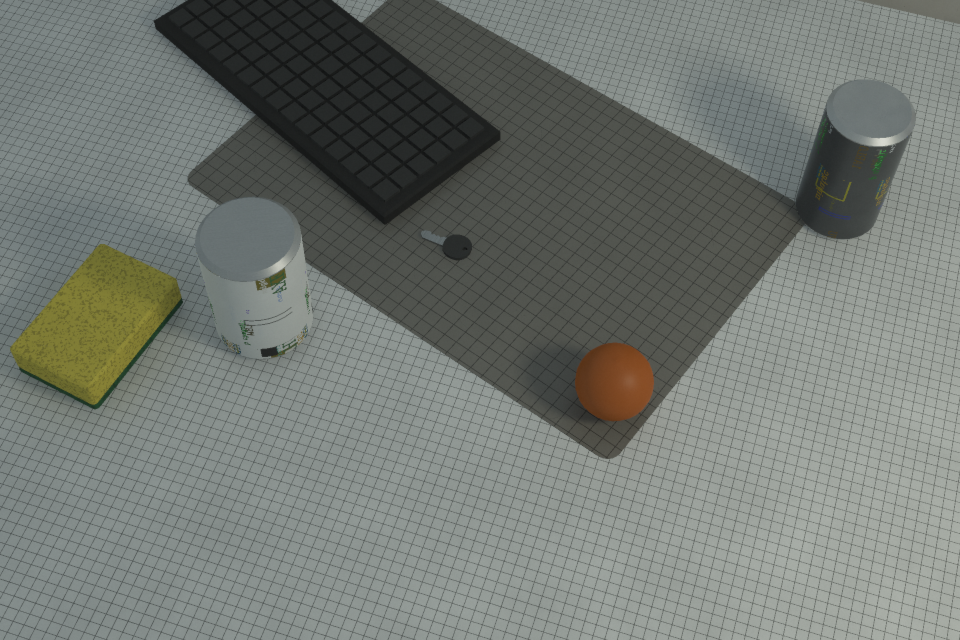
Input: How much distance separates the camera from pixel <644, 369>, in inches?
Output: 39.2
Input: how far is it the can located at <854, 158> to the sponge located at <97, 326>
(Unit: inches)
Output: 22.5
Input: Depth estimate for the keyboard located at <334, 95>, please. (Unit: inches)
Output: 46.5
